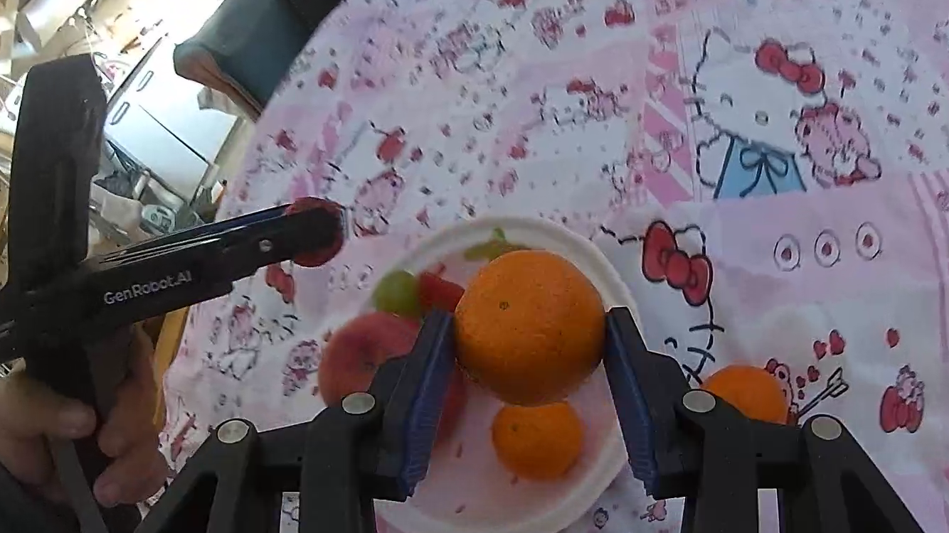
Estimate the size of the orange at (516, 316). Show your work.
Physical size ≈ 4.1 cm
Edges: (471, 281), (590, 374)
Size in pixels = √((590 - 471)² + (374 - 281)²) = 151 px
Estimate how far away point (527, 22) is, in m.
0.40
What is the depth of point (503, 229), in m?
0.27
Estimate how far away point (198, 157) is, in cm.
201.5
